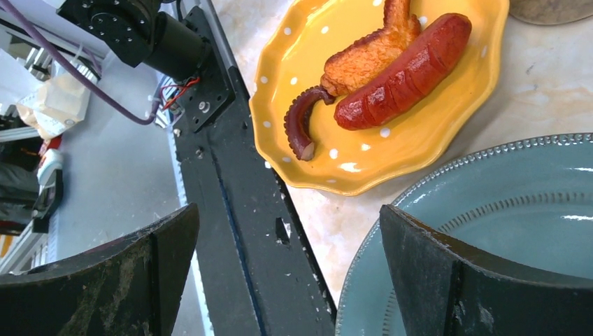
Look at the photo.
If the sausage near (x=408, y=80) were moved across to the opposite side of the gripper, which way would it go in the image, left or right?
left
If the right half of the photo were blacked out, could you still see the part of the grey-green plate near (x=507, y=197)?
no
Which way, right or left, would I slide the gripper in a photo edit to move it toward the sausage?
right
